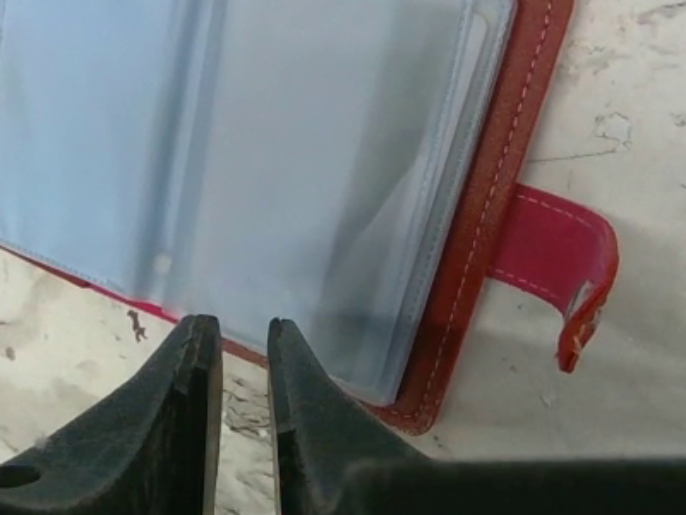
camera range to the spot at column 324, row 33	16.0 cm
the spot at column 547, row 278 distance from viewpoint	16.1 cm
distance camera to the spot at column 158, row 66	17.6 cm
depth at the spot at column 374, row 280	16.8 cm
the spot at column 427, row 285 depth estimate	16.5 cm
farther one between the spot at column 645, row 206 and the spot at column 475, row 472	the spot at column 645, row 206
